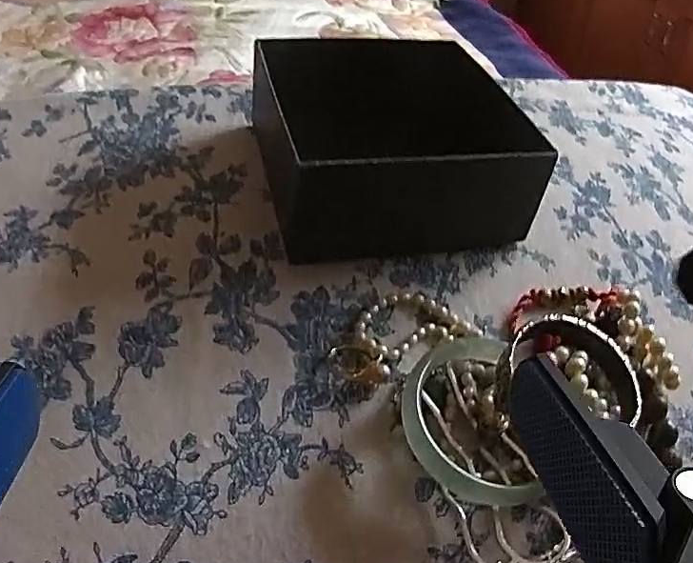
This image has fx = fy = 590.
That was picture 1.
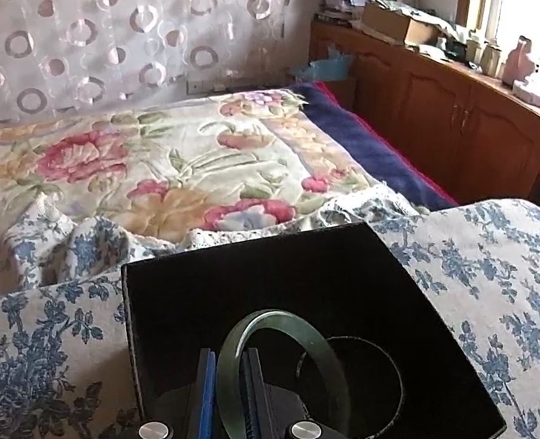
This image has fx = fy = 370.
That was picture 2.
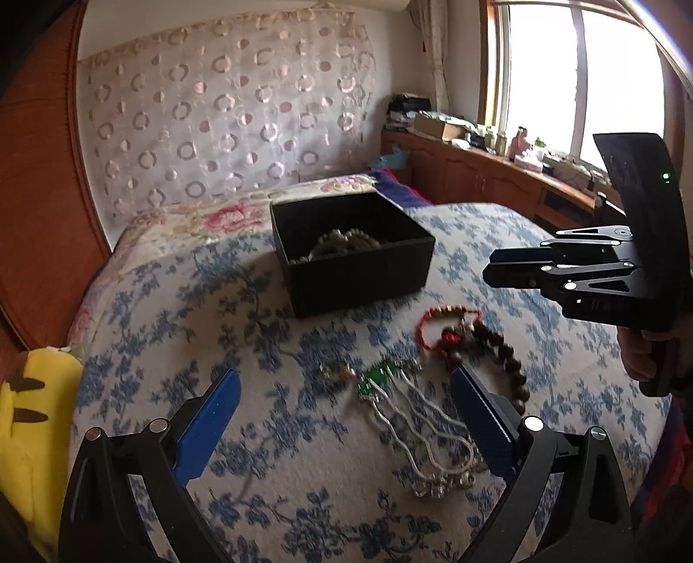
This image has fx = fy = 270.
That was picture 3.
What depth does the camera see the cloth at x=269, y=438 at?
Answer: ~14.4 cm
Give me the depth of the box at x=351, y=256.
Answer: ~19.7 cm
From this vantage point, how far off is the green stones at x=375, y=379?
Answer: ~17.6 cm
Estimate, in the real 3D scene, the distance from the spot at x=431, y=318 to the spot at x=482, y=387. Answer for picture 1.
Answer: ~4.4 cm
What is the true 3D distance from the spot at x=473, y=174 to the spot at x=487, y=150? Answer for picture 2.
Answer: ~12.2 cm
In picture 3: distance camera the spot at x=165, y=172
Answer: ~149.8 cm
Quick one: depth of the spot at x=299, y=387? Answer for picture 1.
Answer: ~22.5 cm
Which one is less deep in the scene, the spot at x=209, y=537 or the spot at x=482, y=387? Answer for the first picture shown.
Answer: the spot at x=209, y=537
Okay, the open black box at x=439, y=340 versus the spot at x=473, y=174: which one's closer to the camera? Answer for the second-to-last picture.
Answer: the open black box at x=439, y=340
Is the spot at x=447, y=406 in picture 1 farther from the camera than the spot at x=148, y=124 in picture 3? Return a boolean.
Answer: false
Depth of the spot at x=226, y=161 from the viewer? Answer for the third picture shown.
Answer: ~168.7 cm
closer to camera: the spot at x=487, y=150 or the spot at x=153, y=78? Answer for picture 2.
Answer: the spot at x=487, y=150
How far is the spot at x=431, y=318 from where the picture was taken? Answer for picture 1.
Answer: ~25.9 cm
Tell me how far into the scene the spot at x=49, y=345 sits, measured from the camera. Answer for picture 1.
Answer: ~21.8 cm
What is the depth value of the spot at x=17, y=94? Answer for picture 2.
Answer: ~148.8 cm
